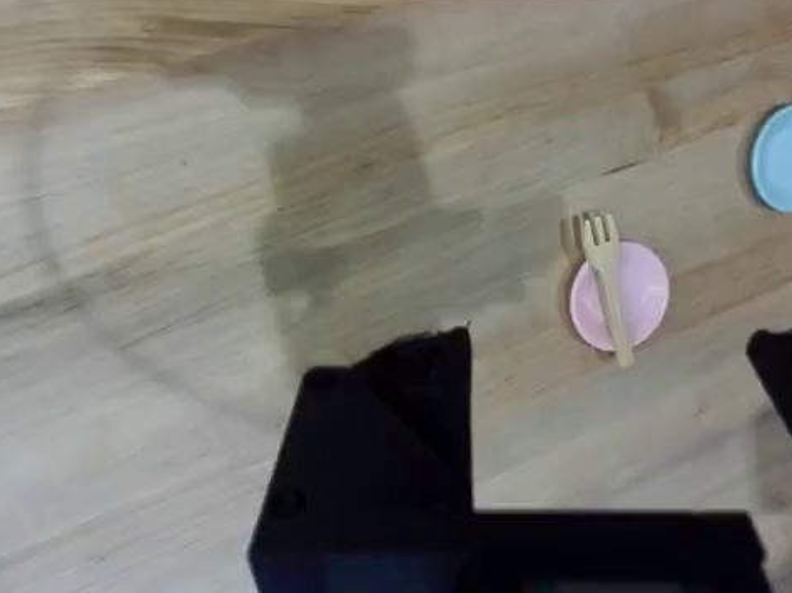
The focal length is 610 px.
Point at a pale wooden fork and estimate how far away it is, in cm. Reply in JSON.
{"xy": [599, 224], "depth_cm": 41.0}
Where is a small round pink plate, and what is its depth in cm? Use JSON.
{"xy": [642, 273], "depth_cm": 43.9}
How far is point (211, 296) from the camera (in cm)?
35.9
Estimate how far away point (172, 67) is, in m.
0.329
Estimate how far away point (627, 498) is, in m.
0.488
